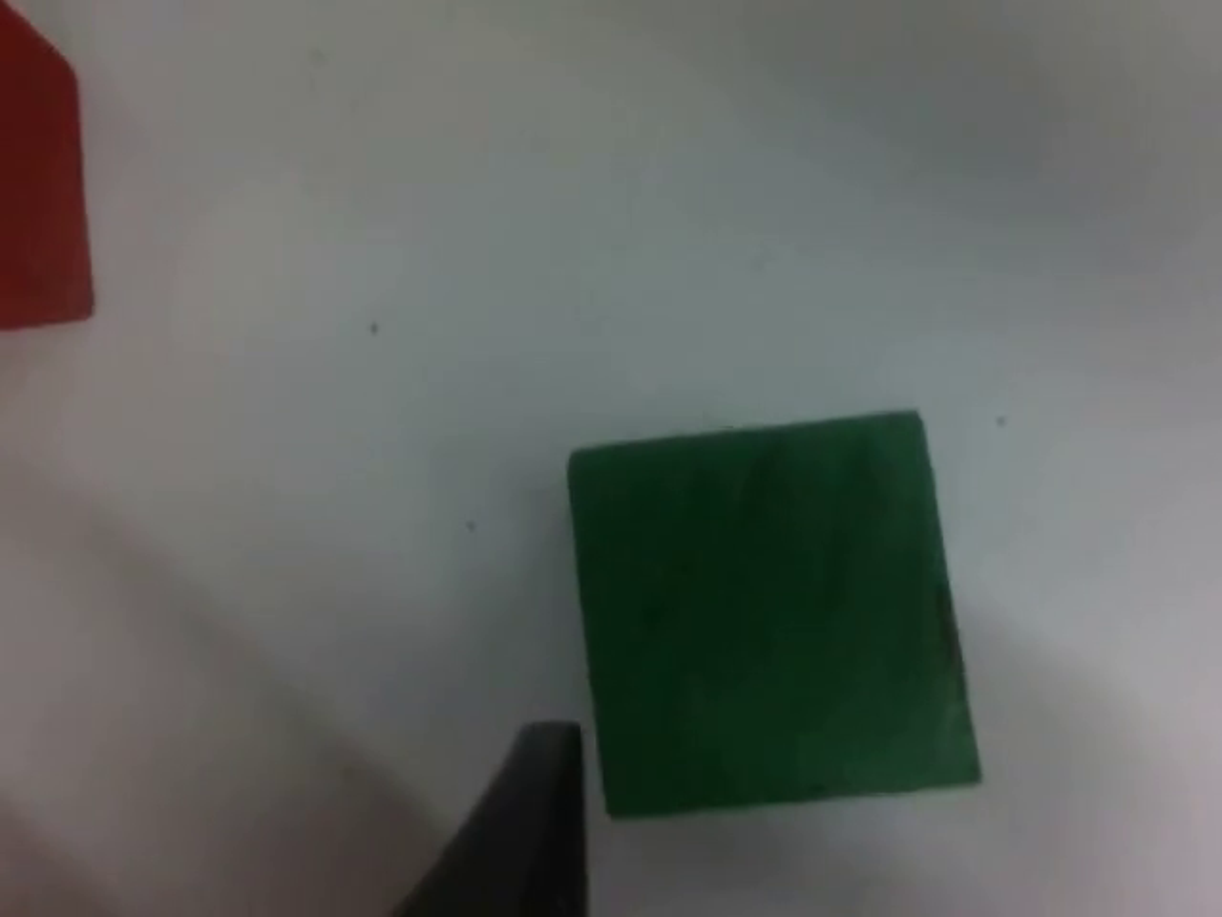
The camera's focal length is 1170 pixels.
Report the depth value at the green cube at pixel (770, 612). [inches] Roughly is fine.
It's 6 inches away.
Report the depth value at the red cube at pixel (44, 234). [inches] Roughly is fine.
It's 8 inches away.
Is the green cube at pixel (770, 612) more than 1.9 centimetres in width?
Yes
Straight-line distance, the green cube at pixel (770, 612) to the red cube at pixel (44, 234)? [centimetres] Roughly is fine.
14 centimetres or so.
